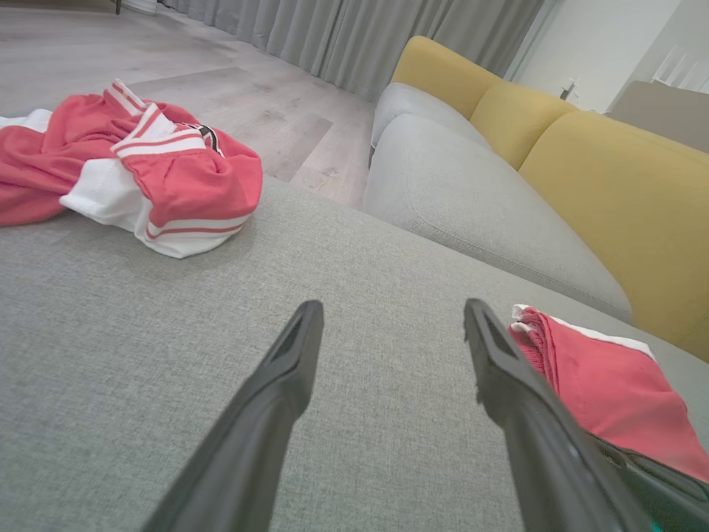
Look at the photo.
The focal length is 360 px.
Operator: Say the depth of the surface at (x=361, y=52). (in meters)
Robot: Approx. 3.320 meters
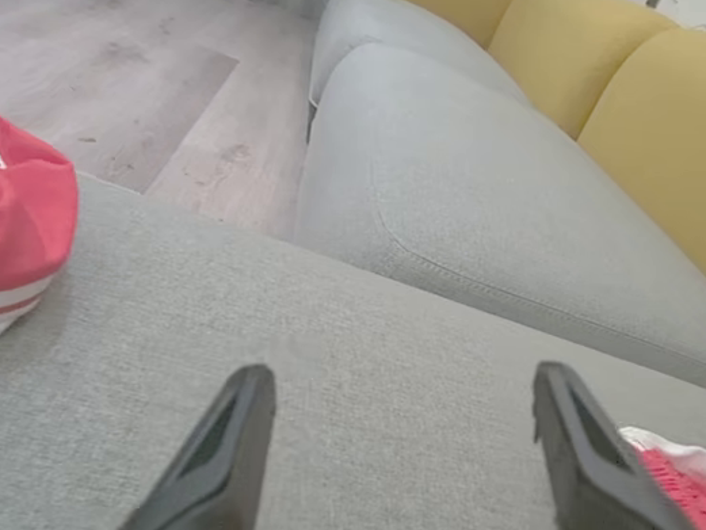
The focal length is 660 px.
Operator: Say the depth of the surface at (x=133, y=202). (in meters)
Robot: Approx. 0.419 meters
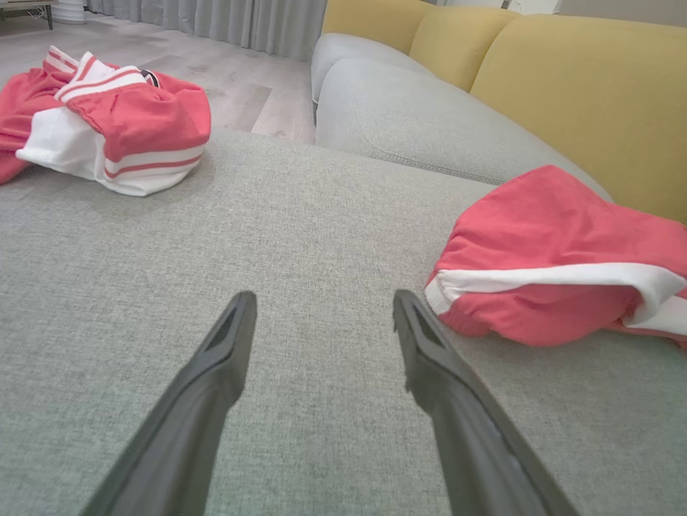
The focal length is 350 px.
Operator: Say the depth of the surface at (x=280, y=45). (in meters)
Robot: Approx. 3.260 meters
